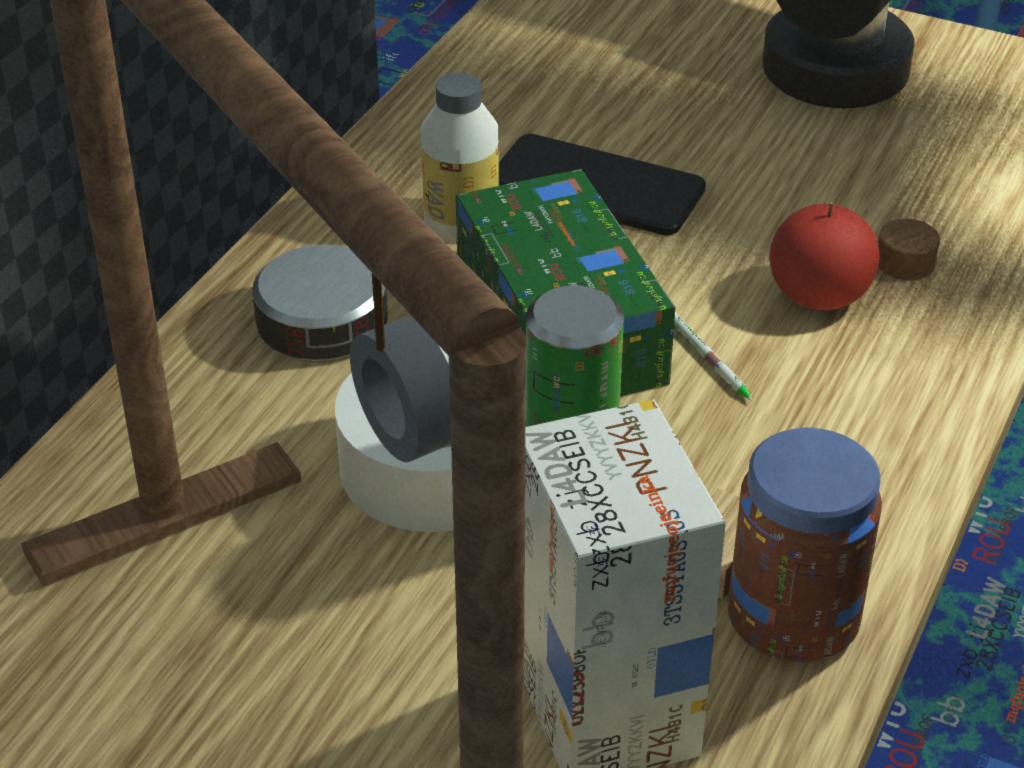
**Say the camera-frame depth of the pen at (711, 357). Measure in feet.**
4 feet

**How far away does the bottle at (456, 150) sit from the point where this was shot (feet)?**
4 feet

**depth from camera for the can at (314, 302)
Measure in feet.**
4 feet

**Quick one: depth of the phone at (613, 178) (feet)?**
4 feet

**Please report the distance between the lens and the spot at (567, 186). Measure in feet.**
4 feet

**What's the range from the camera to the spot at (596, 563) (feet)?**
3 feet

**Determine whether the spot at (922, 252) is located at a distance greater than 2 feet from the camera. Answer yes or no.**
yes

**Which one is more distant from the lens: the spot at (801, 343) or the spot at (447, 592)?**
the spot at (801, 343)

